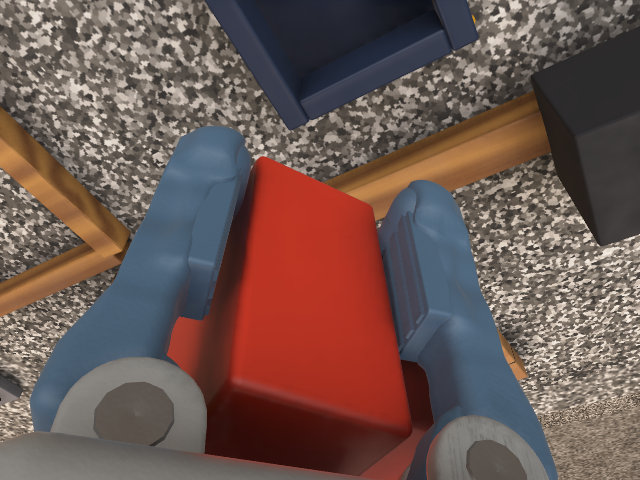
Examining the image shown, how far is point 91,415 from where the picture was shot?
6.1cm

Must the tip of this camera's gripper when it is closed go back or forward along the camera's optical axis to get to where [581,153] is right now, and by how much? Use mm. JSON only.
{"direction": "forward", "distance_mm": 150}

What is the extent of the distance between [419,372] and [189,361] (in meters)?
0.049

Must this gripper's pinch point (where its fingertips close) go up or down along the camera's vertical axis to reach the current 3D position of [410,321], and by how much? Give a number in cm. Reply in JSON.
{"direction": "down", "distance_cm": 2.7}

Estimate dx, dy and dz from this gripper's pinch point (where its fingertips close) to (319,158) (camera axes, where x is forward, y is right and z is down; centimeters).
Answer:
(27.7, 0.0, -5.4)

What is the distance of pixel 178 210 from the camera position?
9.4 centimetres

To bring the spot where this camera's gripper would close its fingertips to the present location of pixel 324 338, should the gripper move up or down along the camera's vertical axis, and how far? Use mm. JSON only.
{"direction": "down", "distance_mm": 28}

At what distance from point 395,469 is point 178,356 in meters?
0.055

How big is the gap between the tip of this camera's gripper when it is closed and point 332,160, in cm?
28.3

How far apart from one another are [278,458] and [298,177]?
0.064m

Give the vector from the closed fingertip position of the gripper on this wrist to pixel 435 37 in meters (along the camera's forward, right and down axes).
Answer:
(0.149, 0.063, -0.098)

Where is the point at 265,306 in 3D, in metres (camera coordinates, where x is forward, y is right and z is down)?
(0.087, -0.009, 0.011)

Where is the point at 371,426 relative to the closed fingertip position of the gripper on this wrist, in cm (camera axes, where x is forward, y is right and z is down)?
(-4.1, 0.9, 4.1)

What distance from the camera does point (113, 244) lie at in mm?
429

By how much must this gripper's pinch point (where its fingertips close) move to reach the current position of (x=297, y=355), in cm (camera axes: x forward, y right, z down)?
(-4.0, -0.3, 3.0)

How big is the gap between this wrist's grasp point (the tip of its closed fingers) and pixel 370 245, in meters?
0.018

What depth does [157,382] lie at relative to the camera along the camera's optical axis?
0.066 meters

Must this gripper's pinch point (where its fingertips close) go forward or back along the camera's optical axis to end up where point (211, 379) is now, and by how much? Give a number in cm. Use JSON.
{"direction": "back", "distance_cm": 4.0}

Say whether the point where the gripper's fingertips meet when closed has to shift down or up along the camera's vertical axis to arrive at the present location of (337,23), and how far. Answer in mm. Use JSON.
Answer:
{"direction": "up", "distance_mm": 126}

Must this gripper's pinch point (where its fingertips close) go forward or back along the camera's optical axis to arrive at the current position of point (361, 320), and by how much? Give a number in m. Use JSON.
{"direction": "back", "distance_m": 0.025}
